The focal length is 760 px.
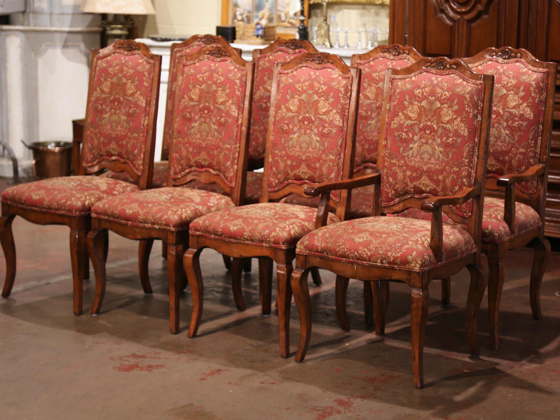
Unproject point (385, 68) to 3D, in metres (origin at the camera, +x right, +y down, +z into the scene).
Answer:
(0.51, -0.68, 3.67)

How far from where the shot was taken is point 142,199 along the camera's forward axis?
3326 millimetres

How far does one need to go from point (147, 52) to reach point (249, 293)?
4.29 ft

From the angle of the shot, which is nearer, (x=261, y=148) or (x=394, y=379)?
(x=394, y=379)

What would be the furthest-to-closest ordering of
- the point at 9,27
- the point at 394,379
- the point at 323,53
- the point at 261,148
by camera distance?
the point at 9,27 → the point at 261,148 → the point at 323,53 → the point at 394,379

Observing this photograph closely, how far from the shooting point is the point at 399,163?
3.11m

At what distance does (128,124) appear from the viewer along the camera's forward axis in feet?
12.4

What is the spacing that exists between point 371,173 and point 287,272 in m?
0.74

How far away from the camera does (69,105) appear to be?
677cm

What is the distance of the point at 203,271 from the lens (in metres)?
4.23

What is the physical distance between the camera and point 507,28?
15.0 ft

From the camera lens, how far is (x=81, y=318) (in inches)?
135

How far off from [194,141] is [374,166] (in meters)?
0.87

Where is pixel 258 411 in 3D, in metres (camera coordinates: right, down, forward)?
(-0.07, 0.67, 2.50)

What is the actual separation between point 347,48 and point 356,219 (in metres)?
2.78

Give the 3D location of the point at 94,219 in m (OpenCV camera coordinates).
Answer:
(-0.83, 0.04, 3.39)

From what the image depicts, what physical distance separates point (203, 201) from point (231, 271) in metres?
0.55

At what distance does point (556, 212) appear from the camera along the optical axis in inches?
179

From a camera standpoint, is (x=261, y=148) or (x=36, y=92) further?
(x=36, y=92)

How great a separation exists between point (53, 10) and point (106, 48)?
9.84ft

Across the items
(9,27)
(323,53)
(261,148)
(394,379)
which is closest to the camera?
(394,379)

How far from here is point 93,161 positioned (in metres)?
3.89

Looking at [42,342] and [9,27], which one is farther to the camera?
[9,27]
